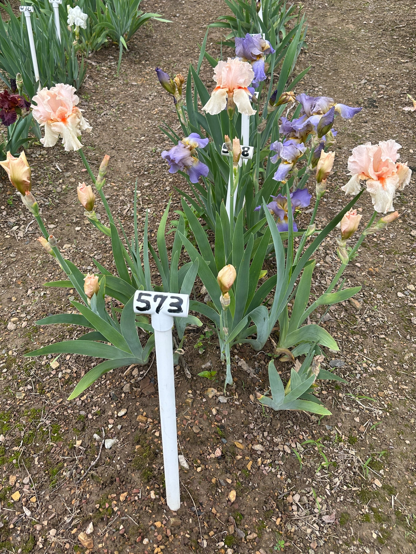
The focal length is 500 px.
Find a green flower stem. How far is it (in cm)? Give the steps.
Location: (61, 261)
Edges: (35, 215), (86, 303)
Size in the image = √((86 - 35)² + (303 - 215)²) = 102 px
Actual size ≈ 20.3 cm
Distance = focal length · actual size / size in the image = 500 · 20.3 / 102 = 99.5 cm
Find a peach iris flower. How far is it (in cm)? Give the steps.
Location: (60, 116)
Edges: (46, 87), (73, 149)
Size in the image = √((73 - 46)² + (149 - 87)²) = 68 px
Actual size ≈ 13.1 cm
Distance = focal length · actual size / size in the image = 500 · 13.1 / 68 = 96.3 cm
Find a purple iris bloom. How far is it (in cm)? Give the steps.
Location: (324, 106)
Edges: (296, 99), (360, 111)
Size in the image = √((360 - 296)² + (111 - 99)²) = 65 px
Actual size ≈ 14.6 cm
Distance = focal length · actual size / size in the image = 500 · 14.6 / 65 = 112.3 cm
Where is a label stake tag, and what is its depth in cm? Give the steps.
Location: (161, 303)
Edges: (133, 301), (188, 306)
Size in the image = √((188 - 133)² + (306 - 301)²) = 55 px
Actual size ≈ 8.3 cm
Distance = focal length · actual size / size in the image = 500 · 8.3 / 55 = 75.5 cm
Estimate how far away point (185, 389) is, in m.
1.182
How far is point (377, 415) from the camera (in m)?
1.173
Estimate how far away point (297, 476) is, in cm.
106.8
